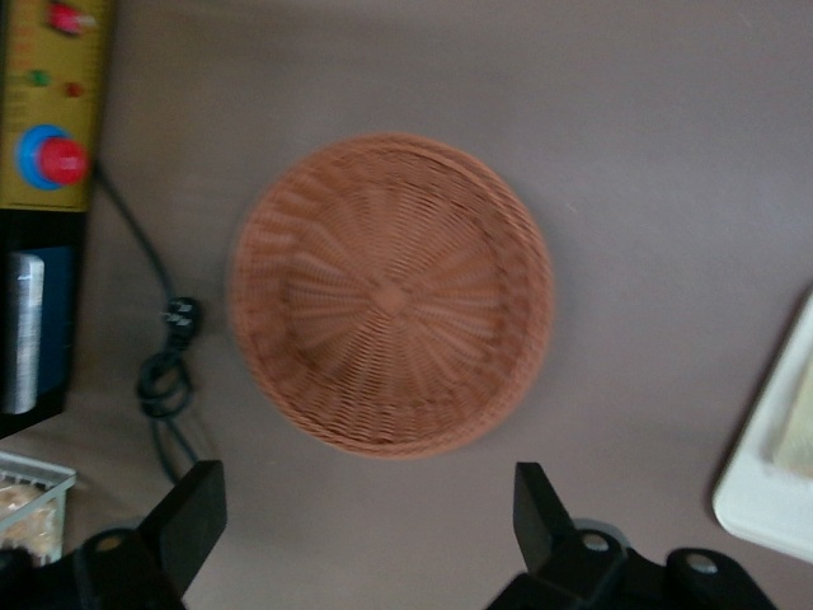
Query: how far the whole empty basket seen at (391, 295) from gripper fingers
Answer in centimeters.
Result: 32.5
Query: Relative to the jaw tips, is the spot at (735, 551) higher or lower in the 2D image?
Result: lower
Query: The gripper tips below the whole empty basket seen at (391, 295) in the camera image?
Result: yes
